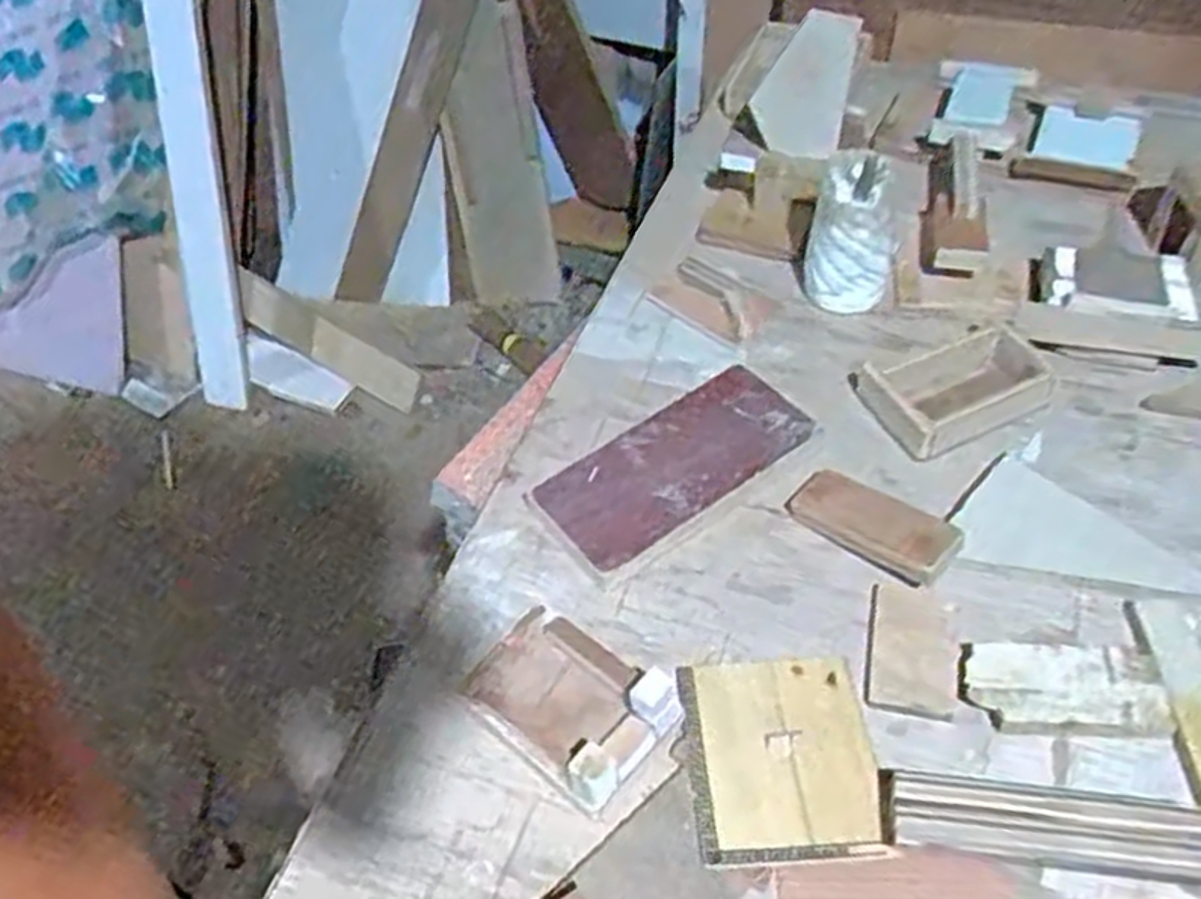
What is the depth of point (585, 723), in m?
0.56
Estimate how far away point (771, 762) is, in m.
0.56
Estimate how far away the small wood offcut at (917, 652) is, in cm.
60.7
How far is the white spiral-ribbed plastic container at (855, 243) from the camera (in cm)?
79.2
